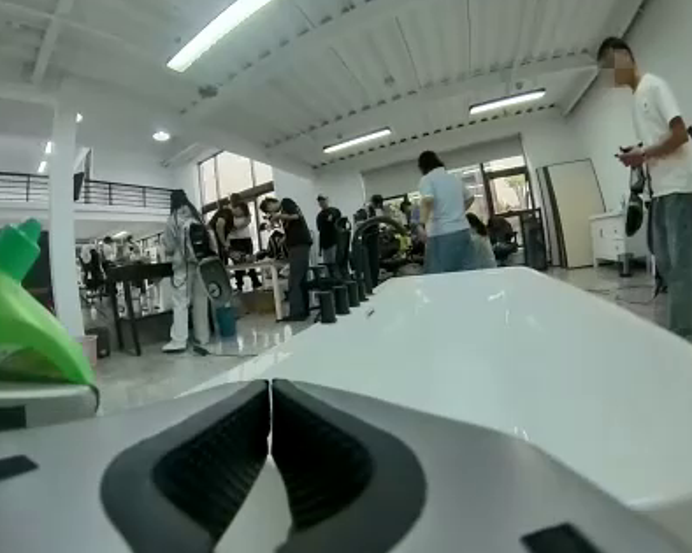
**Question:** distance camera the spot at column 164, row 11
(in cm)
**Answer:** 118.8 cm

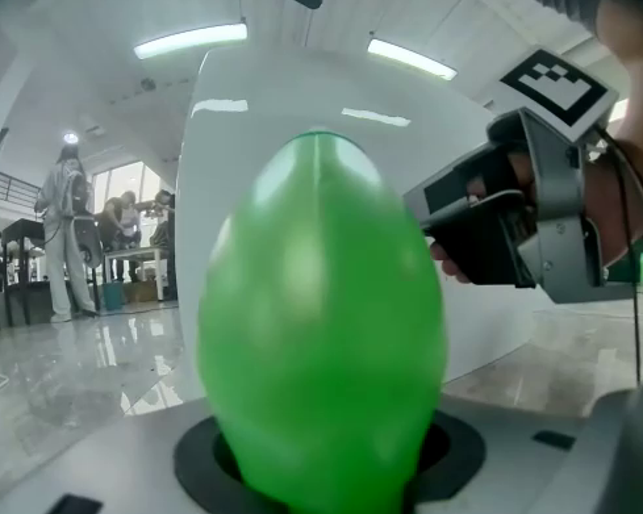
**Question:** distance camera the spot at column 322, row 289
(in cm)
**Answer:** 6.0 cm

